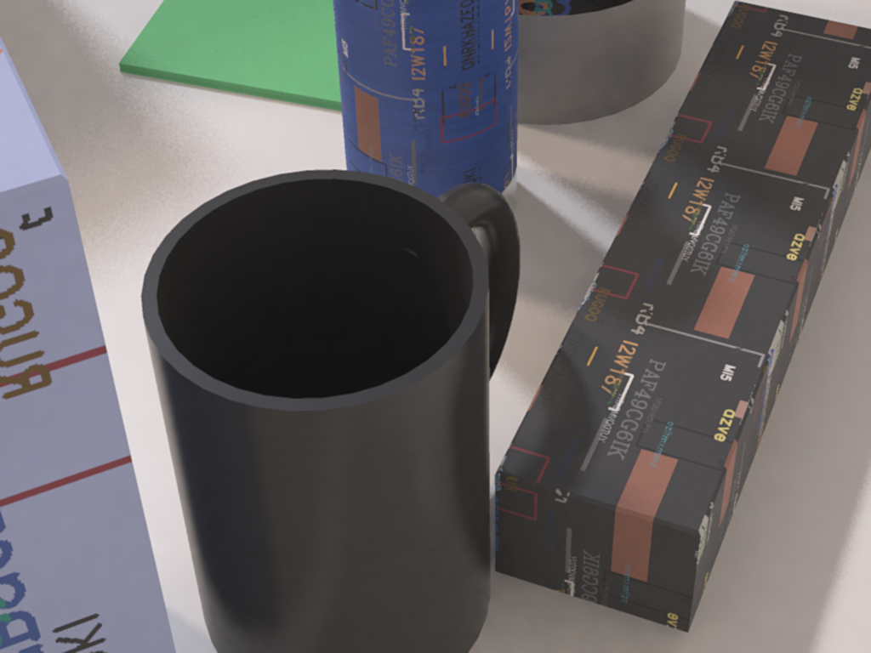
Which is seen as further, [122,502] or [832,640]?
[832,640]

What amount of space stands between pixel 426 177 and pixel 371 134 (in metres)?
0.019

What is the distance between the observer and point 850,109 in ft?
1.559

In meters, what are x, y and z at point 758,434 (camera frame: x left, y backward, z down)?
(-0.080, -0.432, 0.027)

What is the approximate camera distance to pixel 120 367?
466 millimetres

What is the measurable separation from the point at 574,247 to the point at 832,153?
7.6 cm

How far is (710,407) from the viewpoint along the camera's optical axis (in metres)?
0.400

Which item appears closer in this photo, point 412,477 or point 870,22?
point 412,477

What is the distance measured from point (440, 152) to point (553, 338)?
0.058m

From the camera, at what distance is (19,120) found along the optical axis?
266mm

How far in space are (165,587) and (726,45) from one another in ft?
0.720

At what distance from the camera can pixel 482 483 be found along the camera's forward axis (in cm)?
36.9

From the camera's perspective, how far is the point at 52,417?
0.944 feet

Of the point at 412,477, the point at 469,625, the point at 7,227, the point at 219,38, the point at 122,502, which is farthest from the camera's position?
the point at 219,38

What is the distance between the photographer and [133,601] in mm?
328

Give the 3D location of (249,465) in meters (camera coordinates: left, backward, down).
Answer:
(0.035, -0.332, 0.026)

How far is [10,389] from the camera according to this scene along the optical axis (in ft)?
0.918
